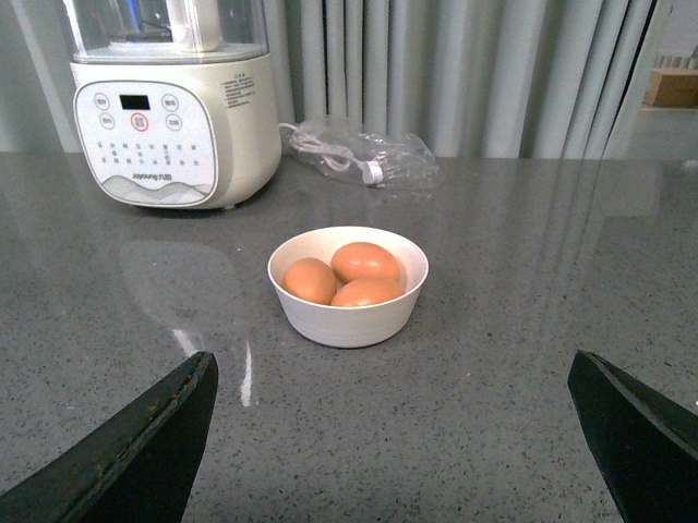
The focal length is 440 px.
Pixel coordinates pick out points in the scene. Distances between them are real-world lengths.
Measure how far point (466, 453) and point (516, 455) are from each other. A rough figure will do. Tell me briefly.
Answer:
Around 3 centimeters, point to point.
depth of point (437, 220)
A rough figure will do. Tell me briefly.
Answer:
Approximately 50 centimeters.
Find the real distance, not the image one, between point (344, 477) and point (231, 292). A rough figure will do. Tell me briefly.
Answer:
Roughly 20 centimeters.
distance camera point (290, 448)
A rough figure will do. Tell me briefly.
Answer:
The depth is 24 centimeters.
